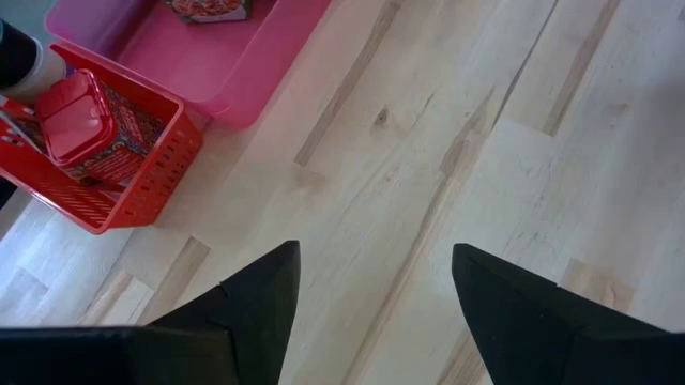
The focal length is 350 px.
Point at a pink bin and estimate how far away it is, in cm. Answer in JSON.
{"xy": [219, 63], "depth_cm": 32.9}
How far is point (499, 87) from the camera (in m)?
0.28
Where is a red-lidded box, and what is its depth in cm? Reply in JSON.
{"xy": [101, 133], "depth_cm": 22.7}
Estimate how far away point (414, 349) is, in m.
0.24
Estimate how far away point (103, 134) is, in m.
0.23
